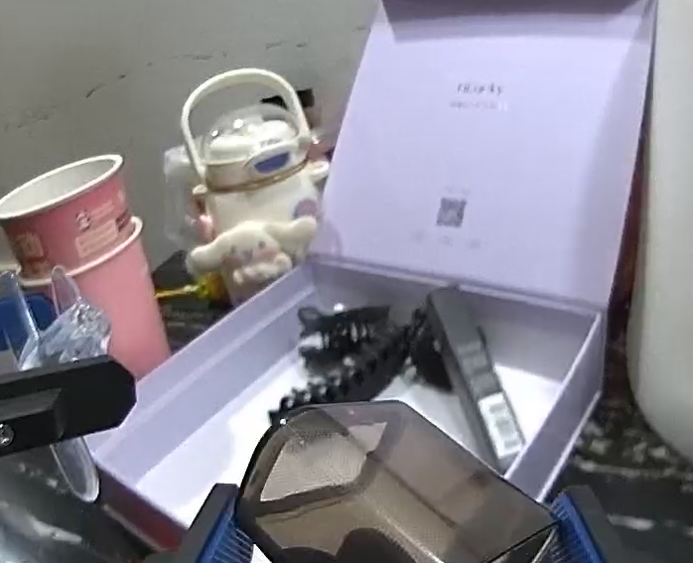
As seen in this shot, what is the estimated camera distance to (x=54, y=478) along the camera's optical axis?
371mm

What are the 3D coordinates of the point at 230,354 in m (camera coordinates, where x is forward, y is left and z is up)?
(0.403, 0.078, -0.048)

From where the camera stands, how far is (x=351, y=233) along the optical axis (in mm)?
433

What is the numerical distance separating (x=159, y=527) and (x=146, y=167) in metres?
0.645

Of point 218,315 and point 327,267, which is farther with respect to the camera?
point 218,315

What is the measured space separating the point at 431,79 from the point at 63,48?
2.053ft

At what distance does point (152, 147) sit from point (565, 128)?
0.608 meters

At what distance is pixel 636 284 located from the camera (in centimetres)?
33.3

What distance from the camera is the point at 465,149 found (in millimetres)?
392

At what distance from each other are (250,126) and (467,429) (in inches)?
10.30

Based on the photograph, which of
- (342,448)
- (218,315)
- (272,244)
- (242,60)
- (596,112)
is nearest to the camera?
(342,448)

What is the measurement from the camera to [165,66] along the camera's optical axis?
731 mm

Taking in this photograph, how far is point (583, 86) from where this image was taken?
1.150 feet

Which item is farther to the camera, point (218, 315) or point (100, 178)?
point (218, 315)

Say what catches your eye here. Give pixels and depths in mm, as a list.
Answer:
- smoky grey translucent cap (406, 530): 83 mm

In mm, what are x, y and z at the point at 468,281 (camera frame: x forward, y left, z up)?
(374, -75, 0)

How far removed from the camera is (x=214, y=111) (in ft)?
2.401

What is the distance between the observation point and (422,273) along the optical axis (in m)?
0.394
